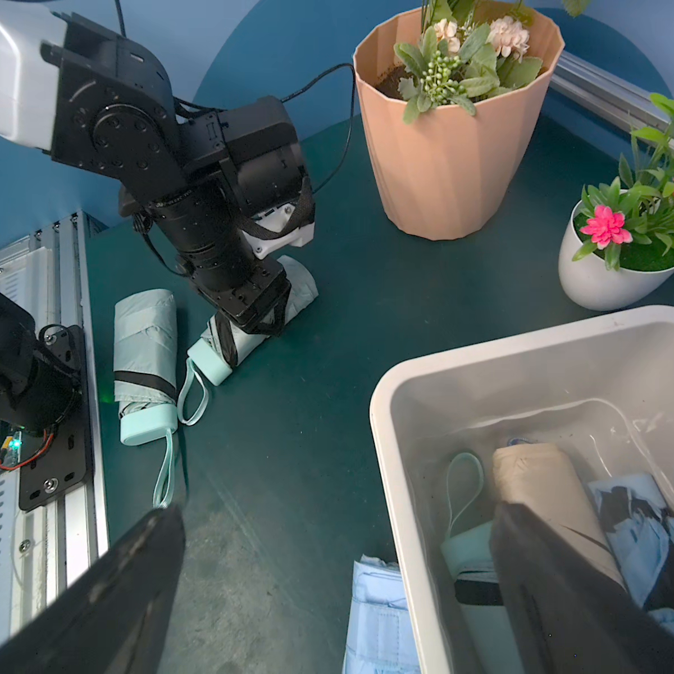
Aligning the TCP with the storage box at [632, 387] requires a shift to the right.
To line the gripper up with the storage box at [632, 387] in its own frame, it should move 222 mm to the right and 81 mm down.
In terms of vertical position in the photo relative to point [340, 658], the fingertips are further up.
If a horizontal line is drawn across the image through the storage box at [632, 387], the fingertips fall below it.
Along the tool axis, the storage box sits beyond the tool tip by 174 mm.
